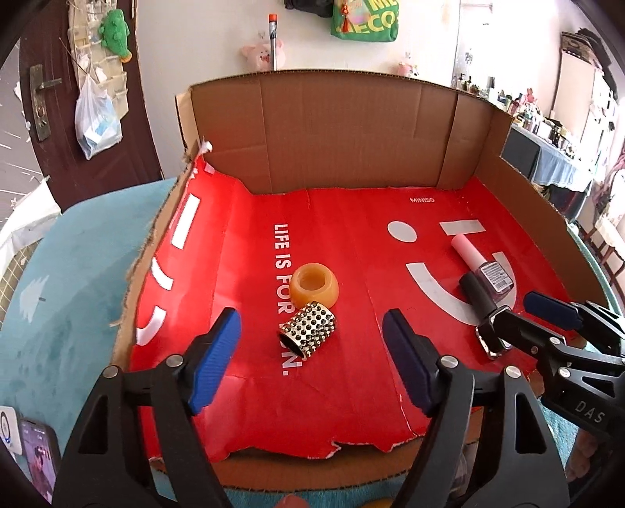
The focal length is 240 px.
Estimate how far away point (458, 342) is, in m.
0.147
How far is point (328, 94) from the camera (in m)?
0.195
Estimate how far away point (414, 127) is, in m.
0.224
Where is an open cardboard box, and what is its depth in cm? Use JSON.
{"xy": [332, 132], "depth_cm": 22.6}
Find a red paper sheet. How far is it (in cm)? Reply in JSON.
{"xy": [344, 242], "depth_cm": 21.5}
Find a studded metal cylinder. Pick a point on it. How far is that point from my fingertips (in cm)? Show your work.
Where the fingertips would meet: at (310, 312), depth: about 13.1 cm
Studded metal cylinder: at (308, 329), depth: about 13.5 cm
Forward = object depth - fingertip depth = 13.5 - 13.1 = 0.4 cm
Right of the fingertips: about -0.1 cm
Down from the fingertips: about 1.1 cm
Total distance = sqrt(forward^2 + right^2 + down^2) = sqrt(0.4^2 + (-0.1)^2 + 1.1^2) = 1.2 cm
